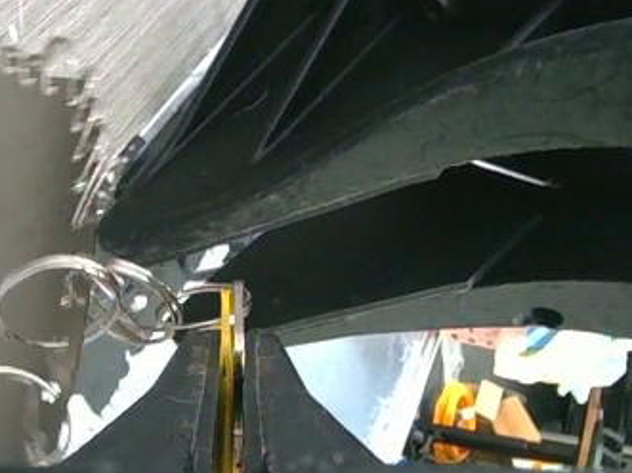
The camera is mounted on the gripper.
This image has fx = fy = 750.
Can you tell if the surface at (436, 397) is more than 2000 millimetres away from the camera? True or false? Answer: true
From the camera, how far is the surface at (197, 227), in mm? Answer: Roughly 140 millimetres from the viewpoint.
Who is nearer to the camera, the surface at (545, 414) or the surface at (470, 458)? Answer: The surface at (470, 458), it seems.
How much distance separates the camera from the surface at (594, 71), in mm? Answer: It's roughly 110 millimetres from the lens.
From the surface at (545, 414), how far is the surface at (556, 75), in mm? Answer: 4458 millimetres
How far is the surface at (623, 140) from where the picture was taken, in mm? Answer: That's 118 millimetres.
